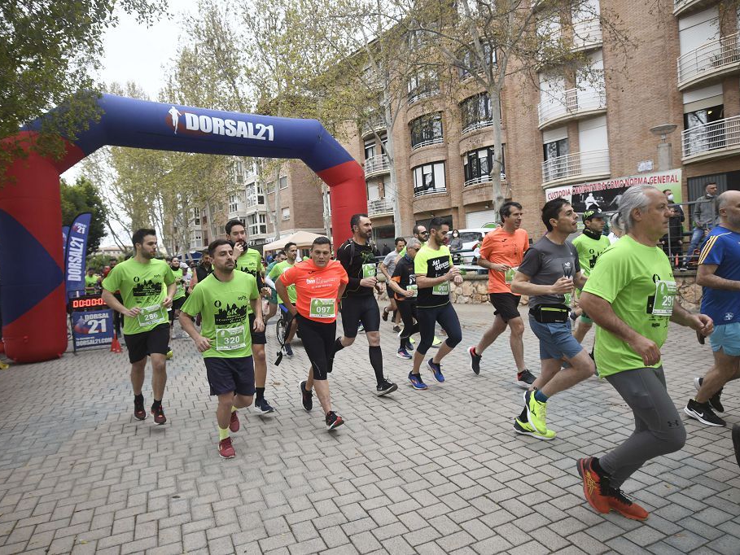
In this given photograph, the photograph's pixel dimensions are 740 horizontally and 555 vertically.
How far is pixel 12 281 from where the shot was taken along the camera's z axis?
8522 mm

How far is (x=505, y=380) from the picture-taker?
6.21m

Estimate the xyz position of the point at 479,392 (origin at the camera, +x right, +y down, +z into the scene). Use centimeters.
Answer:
(128, 134, 575)

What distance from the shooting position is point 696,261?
11197 millimetres

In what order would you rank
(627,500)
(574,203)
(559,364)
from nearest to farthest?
(627,500) < (559,364) < (574,203)

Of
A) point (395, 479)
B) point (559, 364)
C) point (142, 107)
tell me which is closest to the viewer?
point (395, 479)

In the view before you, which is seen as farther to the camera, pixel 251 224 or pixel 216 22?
pixel 251 224

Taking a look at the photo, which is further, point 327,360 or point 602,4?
point 602,4

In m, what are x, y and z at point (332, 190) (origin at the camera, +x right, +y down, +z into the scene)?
(-1.00, -2.29, 12.87)

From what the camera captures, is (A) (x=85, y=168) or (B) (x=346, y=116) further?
(A) (x=85, y=168)

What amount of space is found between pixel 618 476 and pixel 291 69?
19.9 meters

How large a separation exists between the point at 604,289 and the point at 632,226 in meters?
0.44

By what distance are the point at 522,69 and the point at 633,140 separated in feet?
39.9

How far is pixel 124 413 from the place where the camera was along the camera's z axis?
223 inches

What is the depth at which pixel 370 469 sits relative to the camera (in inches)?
149

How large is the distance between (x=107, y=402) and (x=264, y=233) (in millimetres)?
53576

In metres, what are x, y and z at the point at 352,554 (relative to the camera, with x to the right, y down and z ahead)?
(-0.10, 1.53, 2.70)

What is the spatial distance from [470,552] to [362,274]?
134 inches

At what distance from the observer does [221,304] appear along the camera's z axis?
14.0ft

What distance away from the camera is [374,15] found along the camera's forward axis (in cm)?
1475

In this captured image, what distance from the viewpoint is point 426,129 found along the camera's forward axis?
18.7m

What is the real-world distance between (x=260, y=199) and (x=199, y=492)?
186ft

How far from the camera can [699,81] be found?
2136 cm
